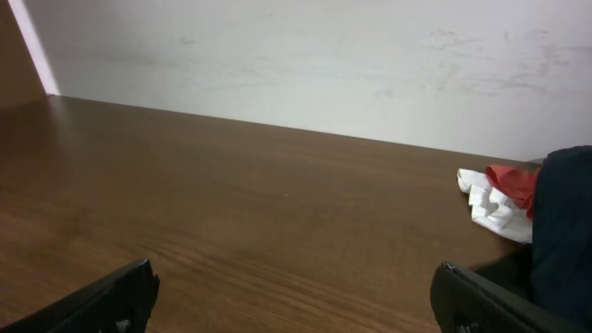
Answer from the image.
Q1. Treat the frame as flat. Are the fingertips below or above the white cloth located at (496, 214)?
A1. below

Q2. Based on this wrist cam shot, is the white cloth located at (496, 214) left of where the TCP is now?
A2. no

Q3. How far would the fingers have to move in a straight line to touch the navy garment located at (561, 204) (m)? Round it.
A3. about 0.37 meters

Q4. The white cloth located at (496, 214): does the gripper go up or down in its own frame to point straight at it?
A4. down

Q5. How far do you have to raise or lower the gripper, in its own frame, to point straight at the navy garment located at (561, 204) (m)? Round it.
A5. 0.10 meters down

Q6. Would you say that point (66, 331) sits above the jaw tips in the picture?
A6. no

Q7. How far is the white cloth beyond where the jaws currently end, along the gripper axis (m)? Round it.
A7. about 0.25 meters

